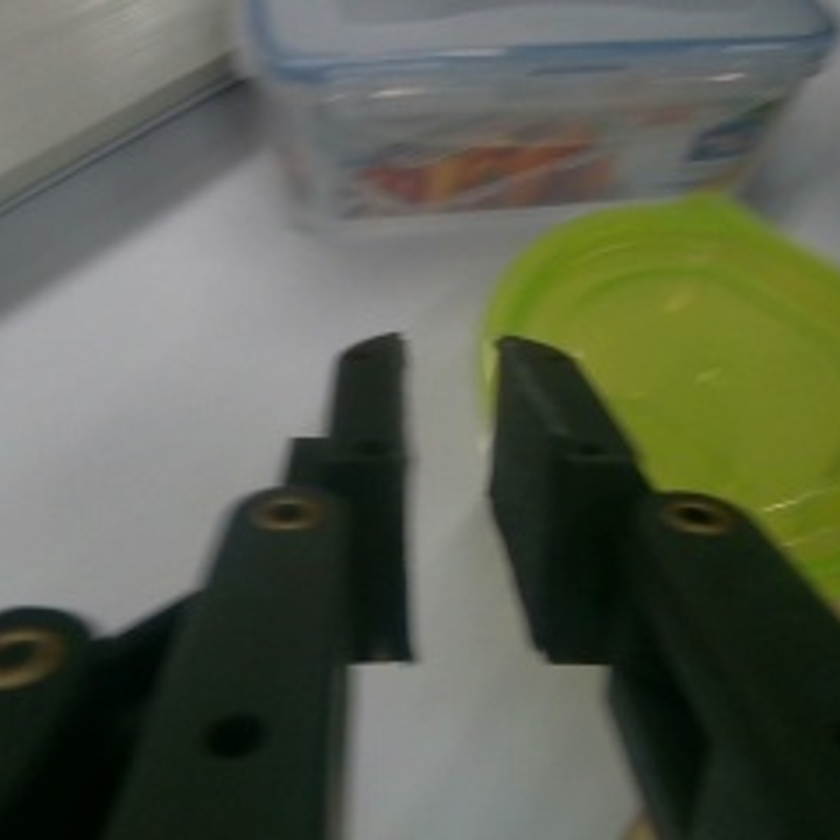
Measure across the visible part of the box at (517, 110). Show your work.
Actual span ≈ 17.1 cm
Endpoints: (271, 110), (778, 110)
Span in the image = 778 − 271 = 507 px
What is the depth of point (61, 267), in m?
0.26
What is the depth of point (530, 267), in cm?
17.7
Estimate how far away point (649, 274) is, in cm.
18.8
